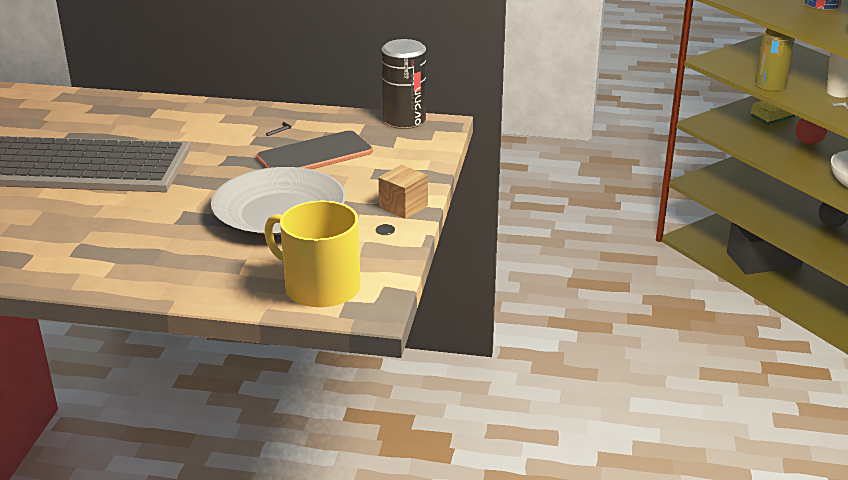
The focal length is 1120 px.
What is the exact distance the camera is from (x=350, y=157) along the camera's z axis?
1.62 m

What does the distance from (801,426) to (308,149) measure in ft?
3.90

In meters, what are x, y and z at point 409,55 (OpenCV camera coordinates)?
(-0.021, -0.270, 1.643)

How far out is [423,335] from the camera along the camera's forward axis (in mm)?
2398

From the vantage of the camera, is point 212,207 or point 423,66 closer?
point 212,207

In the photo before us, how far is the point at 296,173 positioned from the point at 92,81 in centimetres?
85.4

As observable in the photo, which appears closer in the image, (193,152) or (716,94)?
(193,152)

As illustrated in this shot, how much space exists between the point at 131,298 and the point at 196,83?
0.94 metres

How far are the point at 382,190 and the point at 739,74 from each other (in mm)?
1283

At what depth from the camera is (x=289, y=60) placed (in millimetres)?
2116

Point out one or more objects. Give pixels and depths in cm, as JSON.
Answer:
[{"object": "plate", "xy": [271, 195], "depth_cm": 152.3}, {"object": "mug", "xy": [318, 260], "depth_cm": 127.1}]

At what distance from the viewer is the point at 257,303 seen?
1.31 metres

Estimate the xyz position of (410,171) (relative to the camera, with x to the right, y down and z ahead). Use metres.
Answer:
(-0.018, -0.091, 1.491)

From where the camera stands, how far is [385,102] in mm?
1696

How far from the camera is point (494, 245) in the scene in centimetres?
224.9

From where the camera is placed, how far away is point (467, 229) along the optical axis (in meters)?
2.24

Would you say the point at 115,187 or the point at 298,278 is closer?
the point at 298,278

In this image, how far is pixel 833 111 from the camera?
231.4 cm
